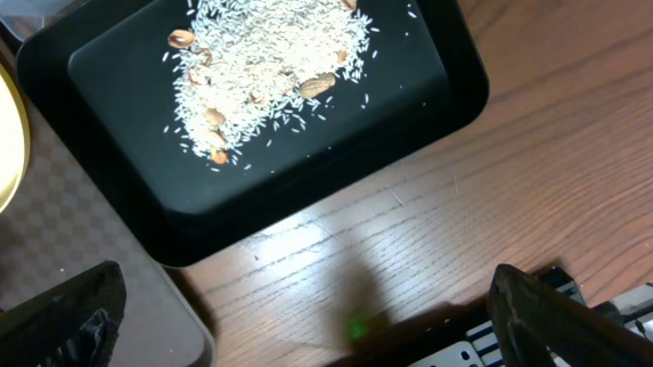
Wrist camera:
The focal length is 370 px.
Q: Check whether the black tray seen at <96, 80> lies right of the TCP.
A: no
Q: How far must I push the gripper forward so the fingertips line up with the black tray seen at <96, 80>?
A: about 20.4 centimeters
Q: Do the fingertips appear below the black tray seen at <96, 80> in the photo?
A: yes
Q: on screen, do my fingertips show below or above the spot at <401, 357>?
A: above
